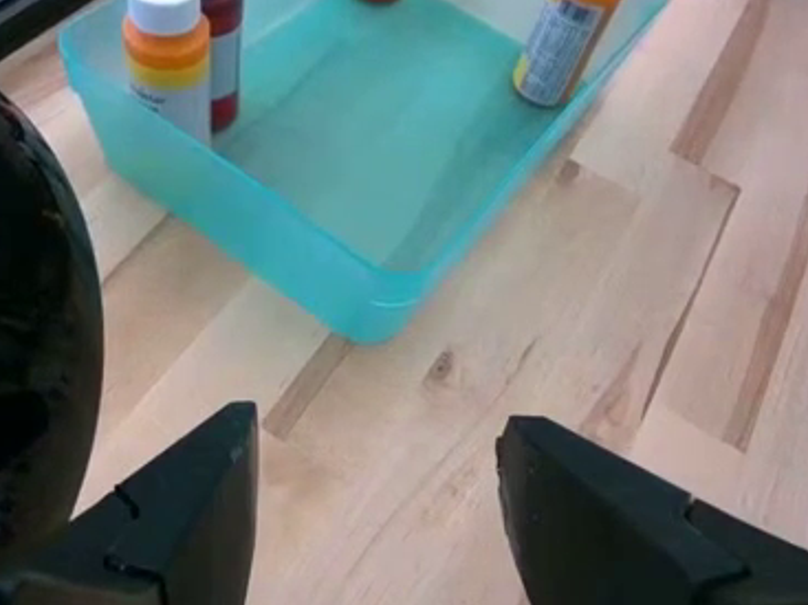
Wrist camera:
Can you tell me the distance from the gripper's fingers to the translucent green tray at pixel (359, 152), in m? 0.275 meters.
